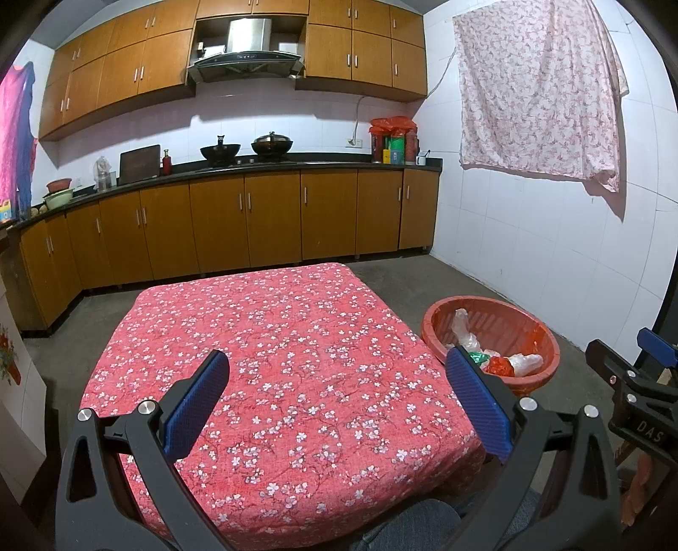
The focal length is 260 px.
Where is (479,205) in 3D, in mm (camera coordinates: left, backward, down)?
(-993, -1614, -495)

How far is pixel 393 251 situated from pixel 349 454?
210.0 cm

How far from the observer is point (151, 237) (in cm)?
141.7

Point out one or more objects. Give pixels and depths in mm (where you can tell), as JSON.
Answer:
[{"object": "red floral tablecloth", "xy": [271, 339], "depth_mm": 385}, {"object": "floral cloth", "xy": [538, 94]}]

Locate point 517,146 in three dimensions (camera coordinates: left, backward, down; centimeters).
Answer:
(-106.7, -115.0, -77.0)

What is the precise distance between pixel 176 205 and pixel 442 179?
2.005 metres

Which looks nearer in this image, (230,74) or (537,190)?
(537,190)

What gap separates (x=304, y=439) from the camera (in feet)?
0.752

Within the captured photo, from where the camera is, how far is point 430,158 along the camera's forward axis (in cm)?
200.1

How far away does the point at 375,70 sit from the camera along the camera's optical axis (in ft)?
5.302

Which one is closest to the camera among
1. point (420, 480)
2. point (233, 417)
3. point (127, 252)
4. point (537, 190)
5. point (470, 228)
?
point (420, 480)

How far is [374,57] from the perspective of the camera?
5.117 feet

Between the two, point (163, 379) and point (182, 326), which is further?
point (182, 326)

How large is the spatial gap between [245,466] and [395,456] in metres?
0.149

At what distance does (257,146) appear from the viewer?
5.371 ft

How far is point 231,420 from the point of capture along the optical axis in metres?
0.241

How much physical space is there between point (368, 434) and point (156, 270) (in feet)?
6.042

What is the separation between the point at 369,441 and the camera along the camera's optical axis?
0.228 meters
